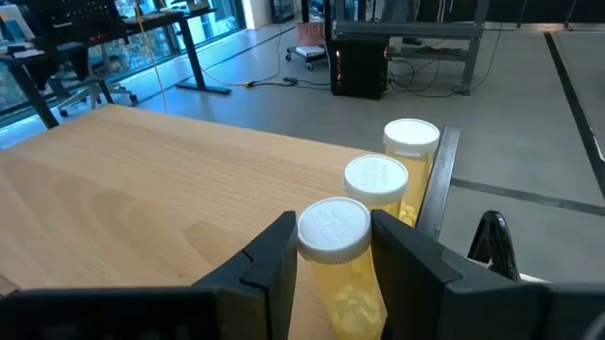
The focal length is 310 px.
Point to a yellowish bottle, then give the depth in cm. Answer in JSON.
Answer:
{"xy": [338, 260], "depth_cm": 9.6}

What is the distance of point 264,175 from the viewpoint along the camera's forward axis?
235 mm

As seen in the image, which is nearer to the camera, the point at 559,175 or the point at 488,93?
the point at 559,175

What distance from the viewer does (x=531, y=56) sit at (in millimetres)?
3222

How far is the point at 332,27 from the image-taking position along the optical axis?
3113 mm

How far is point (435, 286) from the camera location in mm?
62

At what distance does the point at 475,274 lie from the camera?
0.205ft

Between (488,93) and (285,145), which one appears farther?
(488,93)

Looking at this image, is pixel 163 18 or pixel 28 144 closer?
pixel 28 144

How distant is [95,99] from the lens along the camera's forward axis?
2.846m

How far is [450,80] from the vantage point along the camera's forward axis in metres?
2.744

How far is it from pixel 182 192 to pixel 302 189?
88mm

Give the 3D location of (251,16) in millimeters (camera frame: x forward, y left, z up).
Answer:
(4576, 850, 2301)

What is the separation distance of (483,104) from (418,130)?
2696mm

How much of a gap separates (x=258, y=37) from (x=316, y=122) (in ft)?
9.392

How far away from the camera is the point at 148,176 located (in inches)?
9.63

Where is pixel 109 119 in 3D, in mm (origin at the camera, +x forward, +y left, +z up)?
(342, 224, 57)

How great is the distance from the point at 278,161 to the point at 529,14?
4722 mm
